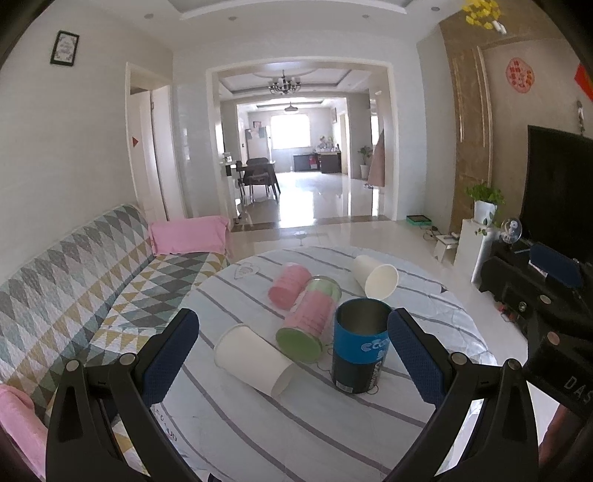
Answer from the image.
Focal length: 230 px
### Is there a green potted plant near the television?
Yes, there is.

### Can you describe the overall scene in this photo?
A black gripper reaches over a round table with a striped pale cover, where several cups and a cylindrical container are placed. A sofa with a geometric pattern is on the left, and a television and a potted plant are on the right. Behind the table, a wide opening leads to a bright room with a dining area and a window.

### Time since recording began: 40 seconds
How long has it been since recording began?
40 seconds

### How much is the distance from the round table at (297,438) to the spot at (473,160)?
~2.26 metres

